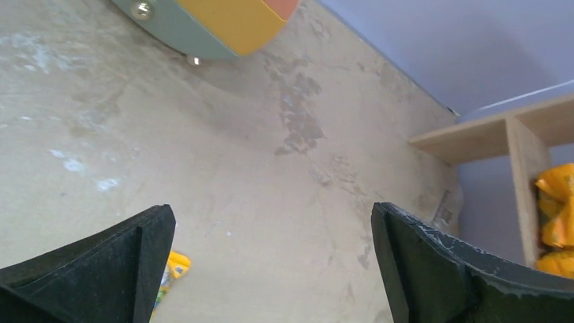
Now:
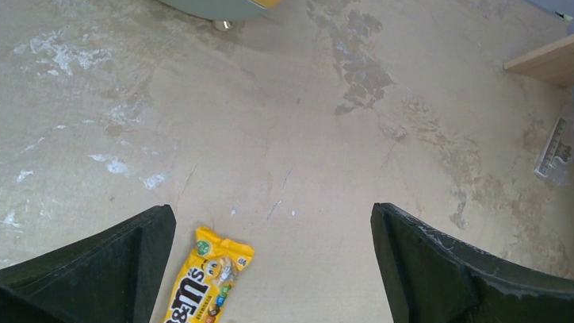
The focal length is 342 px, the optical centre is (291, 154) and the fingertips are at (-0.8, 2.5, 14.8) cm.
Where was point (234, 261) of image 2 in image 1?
[172, 268]
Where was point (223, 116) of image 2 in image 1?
[181, 137]
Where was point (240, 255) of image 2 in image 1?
[178, 264]
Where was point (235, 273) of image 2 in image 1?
[171, 280]
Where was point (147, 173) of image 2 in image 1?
[101, 176]
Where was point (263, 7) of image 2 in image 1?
[236, 54]
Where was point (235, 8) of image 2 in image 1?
[211, 50]
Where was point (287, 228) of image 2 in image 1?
[221, 247]
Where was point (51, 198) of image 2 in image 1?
[0, 184]
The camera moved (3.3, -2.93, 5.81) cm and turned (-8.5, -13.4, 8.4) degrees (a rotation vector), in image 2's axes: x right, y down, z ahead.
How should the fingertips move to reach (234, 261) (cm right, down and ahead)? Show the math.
Match in image 1: (172, 268)
Lens distortion: small
Without the rotation = (172, 268) rotated by (8.5, 13.4, -8.4) degrees = (272, 219)
Parallax in y = 219 - 261 = -42 px
Pixels from centre = 219 - 154 = 65 px
Depth = (focal length * move down - pixels from centre * move ahead) / parallax = (342 * (-2.93) - 65 * 5.81) / (-42) = (-1002.06 - 377.65) / (-42) = -1379.71 / (-42) = 32.9 cm
Right of the camera = (x - centre x) * depth / focal length = (234 - 291) * 32.9 / 342 = -5.5 cm
Down from the camera = (y - centre y) * depth / focal length = (261 - 154) * 32.9 / 342 = 10.3 cm
Offset = (right, down, depth) - fingertips = (-5.5, 10.3, 32.9) - (-0.8, 2.5, 14.8) = (-4.7, 7.8, 18.1) cm
Would closing now pinch that exact spot? no
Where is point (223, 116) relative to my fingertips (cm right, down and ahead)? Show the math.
Match in image 1: (181, 137)
Lens distortion: small
Without the rotation = (181, 137) rotated by (8.5, 13.4, -8.4) degrees = (258, 97)
Parallax in x = 258 - 223 = 35 px
Pixels from centre = 258 - 291 = -33 px
Depth = (focal length * move right - pixels from centre * move ahead) / parallax = (342 * 3.3 - (-33) * 5.81) / 35 = (1128.6 - (-191.73)) / 35 = 1320.33 / 35 = 37.7 cm
Right of the camera = (x - centre x) * depth / focal length = (223 - 291) * 37.7 / 342 = -7.5 cm
Down from the camera = (y - centre y) * depth / focal length = (116 - 154) * 37.7 / 342 = -4.2 cm
Offset = (right, down, depth) - fingertips = (-7.5, -4.2, 37.7) - (-0.8, 2.5, 14.8) = (-6.7, -6.7, 22.9) cm
Would closing now pinch that exact spot? no
